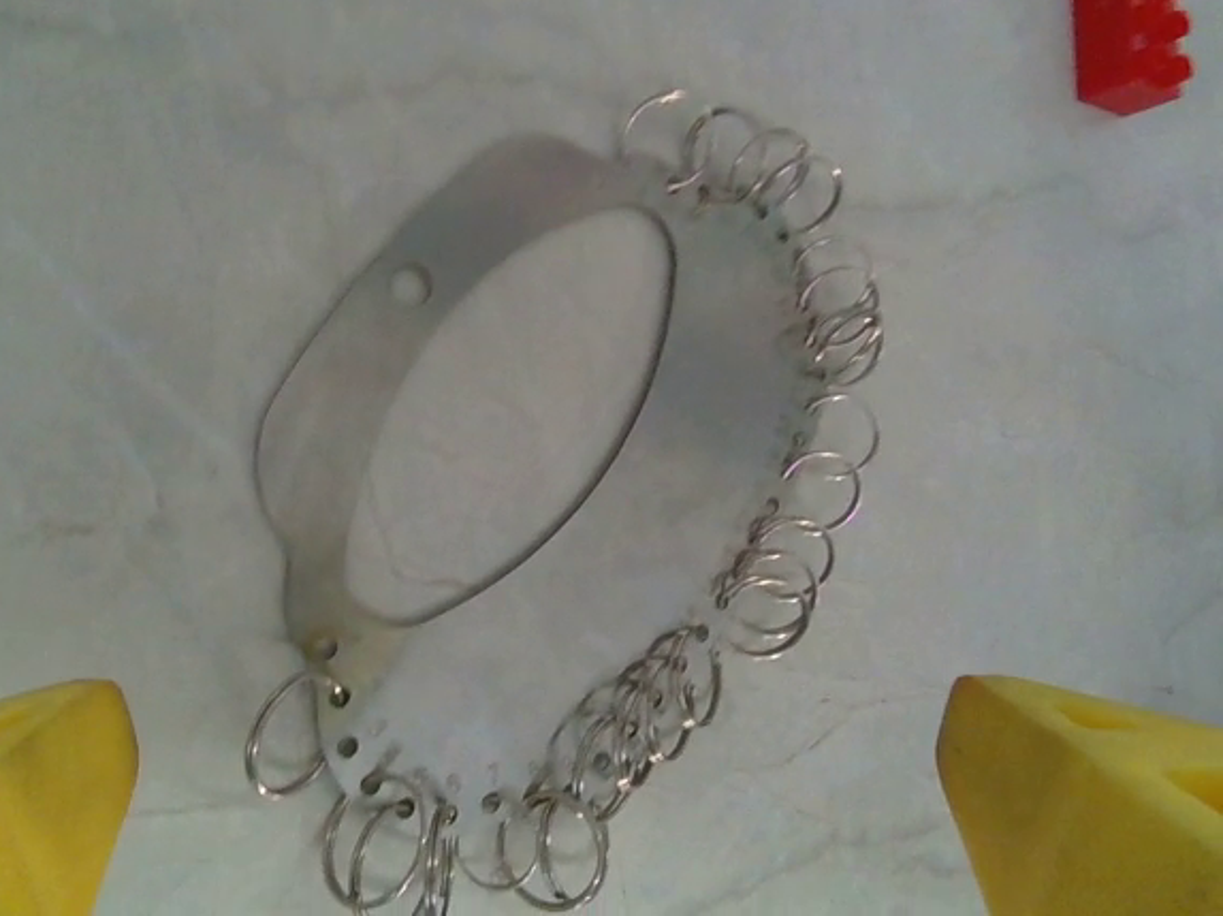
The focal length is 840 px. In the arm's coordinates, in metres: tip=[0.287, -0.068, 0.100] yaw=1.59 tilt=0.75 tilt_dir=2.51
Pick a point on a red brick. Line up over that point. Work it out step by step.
Red brick: at (1136, 9)
Going straight down, the gripper lands at: (324, 630)
Offset right in the picture ≈ 0.272 m
Offset up in the picture ≈ 0.195 m
Picture right, in the arm's axes = (cos(yaw), sin(yaw)) = (cos(1.59), sin(1.59)) = (-0.019, 1.000)
Picture up, in the arm's axes = (-sin(yaw), cos(yaw)) = (-1.000, -0.019)
Move = offset right * picture right + offset up * picture up = 0.272 * (-0.019, 1.000) + 0.195 * (-1.000, -0.019) = (-0.200, 0.268) m
Goal = tip + move = (0.287, -0.068) + (-0.200, 0.268) = (0.087, 0.200) m
Length of the move = sqrt((-0.200)^2 + 0.268^2) = 0.334 m
Lined up before moving (within 0.02 m)? 0.334 >= 0.02, so no
